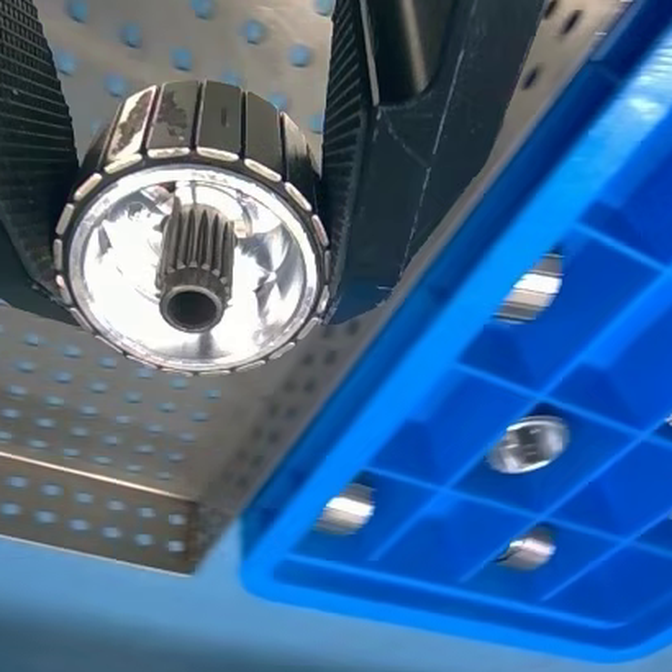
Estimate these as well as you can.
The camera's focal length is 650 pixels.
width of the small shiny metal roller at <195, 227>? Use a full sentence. The span of the small shiny metal roller at <195, 227> from edge to edge is 3.2 cm.
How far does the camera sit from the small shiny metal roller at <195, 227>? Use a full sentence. The distance between the lens and the small shiny metal roller at <195, 227> is 7.7 cm.
